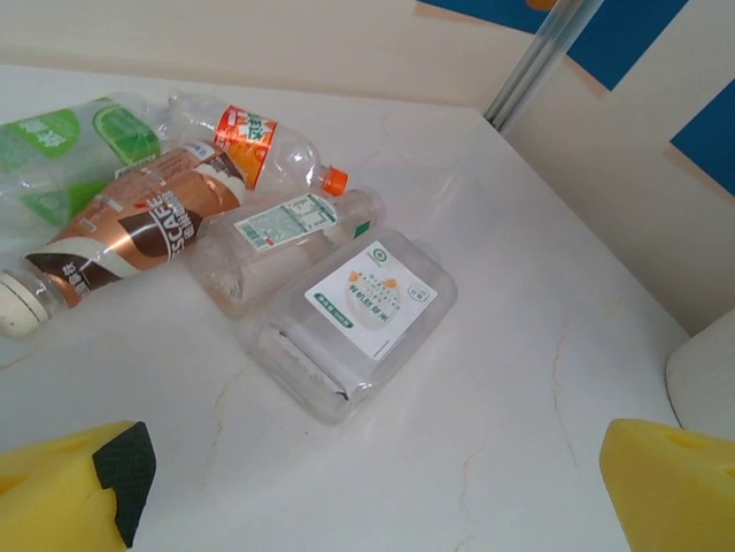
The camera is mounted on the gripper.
Operator: If the camera were level and pointing due north, would the brown bottle @ x=128, y=236 be toward the east or west?
A: west
B: east
Robot: A
Operator: Measuring sideways from the brown bottle @ x=128, y=236, which edge of the frame, right or left, could a ruler reach only in the longest distance?
A: left
B: right
Robot: B
